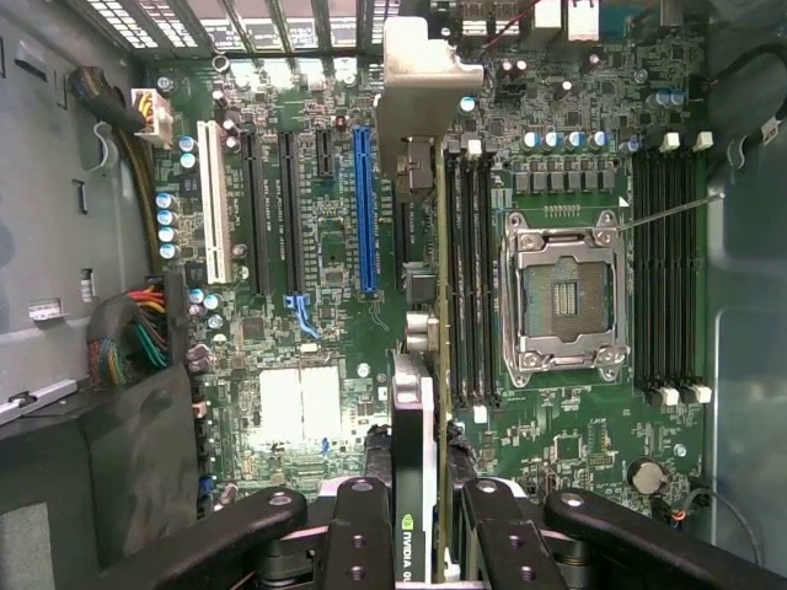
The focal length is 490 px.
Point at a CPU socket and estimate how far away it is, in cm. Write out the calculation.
Position in the image: (561, 275)
Endpoints: (560, 228), (565, 368)
Size in pixels = √((565 - 560)² + (368 - 228)²) = 140 px
Real size ≈ 8.3 cm
Depth = focal length × real size / size in pixels = 490 × 8.3 / 140 = 29.1 cm
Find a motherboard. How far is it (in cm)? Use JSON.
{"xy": [304, 258], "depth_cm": 27.5}
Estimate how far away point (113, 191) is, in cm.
23.6
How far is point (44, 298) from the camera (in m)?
0.18
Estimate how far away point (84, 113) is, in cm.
21.4
